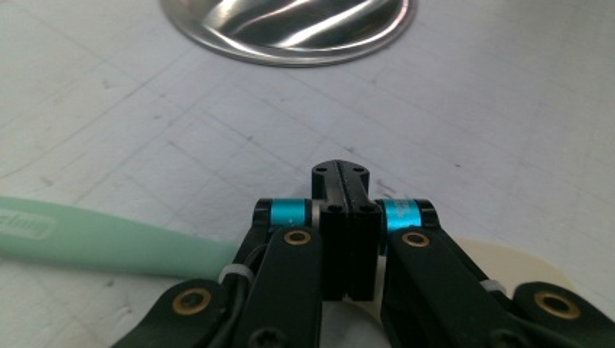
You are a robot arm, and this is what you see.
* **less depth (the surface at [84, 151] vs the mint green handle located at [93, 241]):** mint green handle located at [93, 241]
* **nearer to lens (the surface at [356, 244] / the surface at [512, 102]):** surface at [356, 244]
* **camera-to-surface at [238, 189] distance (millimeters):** 115
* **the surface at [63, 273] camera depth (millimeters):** 96
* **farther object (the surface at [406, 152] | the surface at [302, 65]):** surface at [302, 65]
